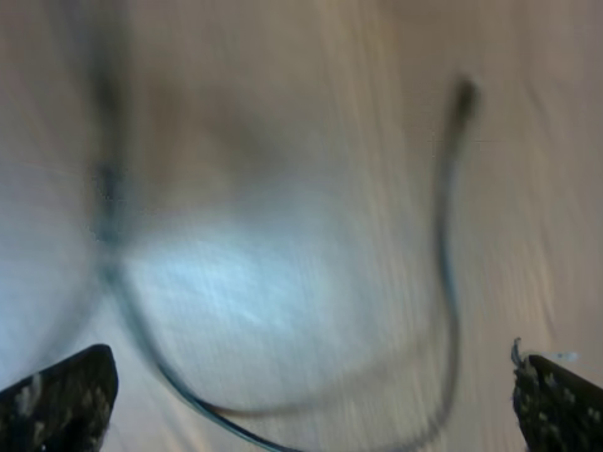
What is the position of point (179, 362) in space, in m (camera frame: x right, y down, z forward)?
(-0.066, 0.074, 0.224)

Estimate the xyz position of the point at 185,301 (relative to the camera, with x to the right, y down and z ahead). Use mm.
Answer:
(-61, 40, 219)

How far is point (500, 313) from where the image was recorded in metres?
0.303

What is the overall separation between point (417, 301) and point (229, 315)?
0.127 meters

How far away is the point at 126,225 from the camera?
0.667ft

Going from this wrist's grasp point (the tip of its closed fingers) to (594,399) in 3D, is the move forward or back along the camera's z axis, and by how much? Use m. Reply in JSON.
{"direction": "back", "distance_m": 0.027}

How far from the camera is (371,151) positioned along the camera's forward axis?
24.2cm

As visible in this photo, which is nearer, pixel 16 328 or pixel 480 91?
pixel 16 328

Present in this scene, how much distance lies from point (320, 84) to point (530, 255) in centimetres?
20.9

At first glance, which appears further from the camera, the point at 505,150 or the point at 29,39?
the point at 505,150

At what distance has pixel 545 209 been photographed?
11.87 inches

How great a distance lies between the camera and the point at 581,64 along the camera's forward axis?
29.0 centimetres

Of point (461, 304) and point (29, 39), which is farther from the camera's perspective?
point (461, 304)

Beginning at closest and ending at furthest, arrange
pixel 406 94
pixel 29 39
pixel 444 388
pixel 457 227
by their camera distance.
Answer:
1. pixel 29 39
2. pixel 406 94
3. pixel 457 227
4. pixel 444 388

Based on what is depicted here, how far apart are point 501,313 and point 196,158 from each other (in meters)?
0.248

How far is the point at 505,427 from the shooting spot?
327 millimetres

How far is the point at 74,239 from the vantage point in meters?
0.197

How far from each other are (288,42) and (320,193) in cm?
8.3

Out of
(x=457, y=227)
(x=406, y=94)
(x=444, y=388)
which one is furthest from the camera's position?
(x=444, y=388)

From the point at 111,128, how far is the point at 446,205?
20.2cm

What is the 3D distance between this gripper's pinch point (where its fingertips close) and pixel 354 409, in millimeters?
199

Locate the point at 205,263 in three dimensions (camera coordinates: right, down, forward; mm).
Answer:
(-50, 20, 219)

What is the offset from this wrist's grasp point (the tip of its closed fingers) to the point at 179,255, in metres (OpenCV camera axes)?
(-0.067, -0.019, 0.119)

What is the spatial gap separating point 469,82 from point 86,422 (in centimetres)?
26.7

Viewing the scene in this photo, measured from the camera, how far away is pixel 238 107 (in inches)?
8.35

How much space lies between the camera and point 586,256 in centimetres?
32.7

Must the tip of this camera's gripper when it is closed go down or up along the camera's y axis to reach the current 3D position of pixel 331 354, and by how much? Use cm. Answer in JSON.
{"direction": "down", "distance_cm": 4.7}
